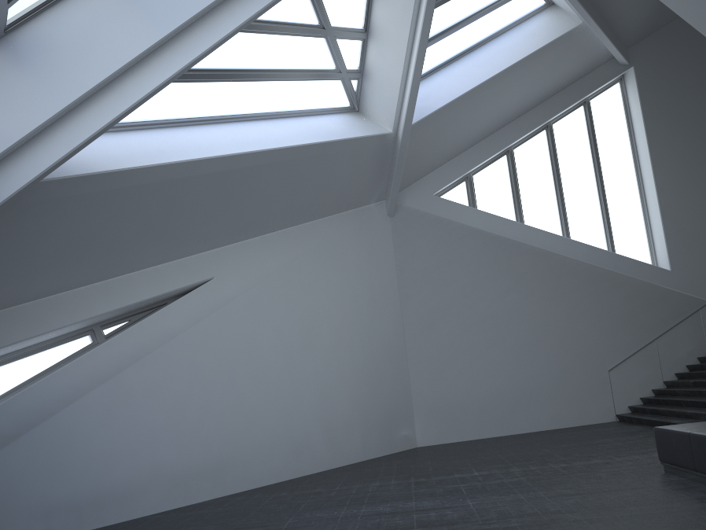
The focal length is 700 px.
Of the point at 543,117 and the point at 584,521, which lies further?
the point at 543,117

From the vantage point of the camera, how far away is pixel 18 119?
311 inches

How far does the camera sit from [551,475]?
9.59 metres

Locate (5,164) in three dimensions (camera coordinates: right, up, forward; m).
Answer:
(-3.93, 1.13, 7.96)

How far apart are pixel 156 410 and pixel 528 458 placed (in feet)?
20.2

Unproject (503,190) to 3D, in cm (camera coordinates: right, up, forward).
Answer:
(404, 199, 1870)

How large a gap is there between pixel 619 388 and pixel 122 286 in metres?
12.7

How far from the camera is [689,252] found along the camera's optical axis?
18.8m

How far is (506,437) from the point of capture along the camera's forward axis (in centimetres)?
1618

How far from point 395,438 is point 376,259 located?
161 inches

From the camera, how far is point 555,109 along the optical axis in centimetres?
1881

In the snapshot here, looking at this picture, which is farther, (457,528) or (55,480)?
(55,480)

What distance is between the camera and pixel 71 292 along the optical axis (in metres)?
10.1

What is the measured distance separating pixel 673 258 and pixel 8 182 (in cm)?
1649

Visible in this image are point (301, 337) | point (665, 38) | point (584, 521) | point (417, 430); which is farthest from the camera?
point (665, 38)

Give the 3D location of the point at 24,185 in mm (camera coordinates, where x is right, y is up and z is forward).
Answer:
(-3733, 897, 7993)

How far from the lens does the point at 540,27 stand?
57.0 feet

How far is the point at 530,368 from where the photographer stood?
56.4ft

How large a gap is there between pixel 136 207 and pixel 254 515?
4679mm

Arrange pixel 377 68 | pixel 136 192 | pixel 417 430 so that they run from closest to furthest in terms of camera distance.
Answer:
pixel 136 192
pixel 377 68
pixel 417 430

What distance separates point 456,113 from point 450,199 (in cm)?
254

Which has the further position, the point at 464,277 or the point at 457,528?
the point at 464,277

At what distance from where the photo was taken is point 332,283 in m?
14.8
